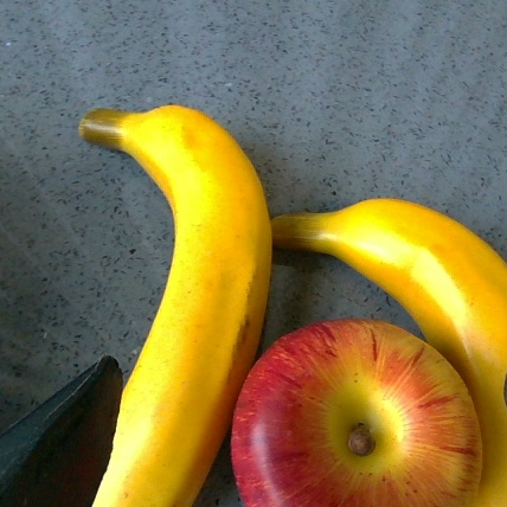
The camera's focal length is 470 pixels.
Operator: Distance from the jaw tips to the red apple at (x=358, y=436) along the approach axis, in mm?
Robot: 8 mm
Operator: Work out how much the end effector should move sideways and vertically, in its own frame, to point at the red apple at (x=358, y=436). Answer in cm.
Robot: 1.5 cm to the right, 2.9 cm down
